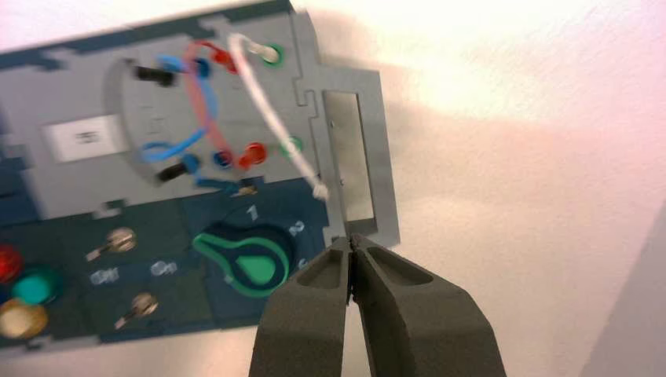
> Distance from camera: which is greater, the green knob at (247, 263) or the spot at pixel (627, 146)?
The spot at pixel (627, 146), I'd say.
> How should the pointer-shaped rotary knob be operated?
Grip it by its sides and twist gently.
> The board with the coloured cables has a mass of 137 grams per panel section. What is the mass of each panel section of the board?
137 grams
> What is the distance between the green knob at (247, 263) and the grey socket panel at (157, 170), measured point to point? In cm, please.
8.8cm
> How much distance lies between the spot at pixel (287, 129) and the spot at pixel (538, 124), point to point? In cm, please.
Roughly 22.6cm in a straight line.
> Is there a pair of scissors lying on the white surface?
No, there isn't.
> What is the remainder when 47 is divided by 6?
The remainder is 5, because 6 times 7 is 42 and 47 minus 42 is 5.
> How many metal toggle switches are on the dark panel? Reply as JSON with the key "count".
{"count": 2}
